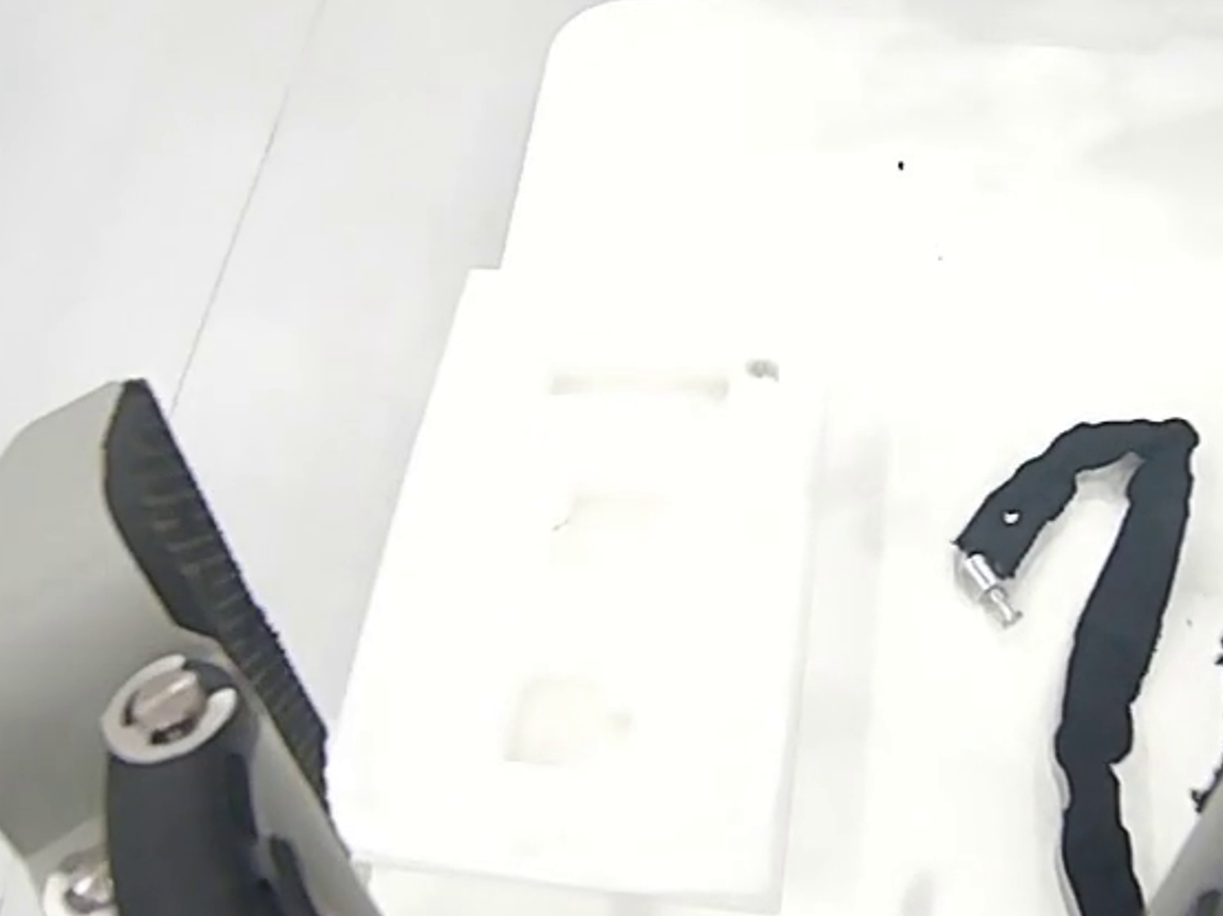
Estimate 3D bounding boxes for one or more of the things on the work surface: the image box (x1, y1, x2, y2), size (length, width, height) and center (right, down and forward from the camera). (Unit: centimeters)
- white foam tray: [331, 271, 823, 909], [28.9, 19.9, 4.1], [-0.4, 5.1, 51.7] cm

